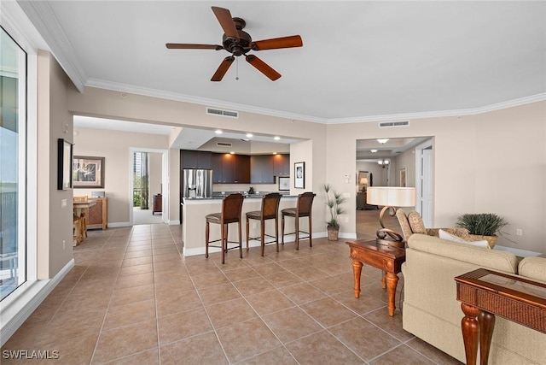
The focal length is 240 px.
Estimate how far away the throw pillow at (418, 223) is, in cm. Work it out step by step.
Edges: (411, 210), (420, 233)
True span ≈ 28.5 cm
Span in pixels = √((420 − 411)² + (233 − 210)²) = 25 px
Depth = focal length × true span ÷ span in pixels = 240 × 28.5 ÷ 25 = 273.6 cm
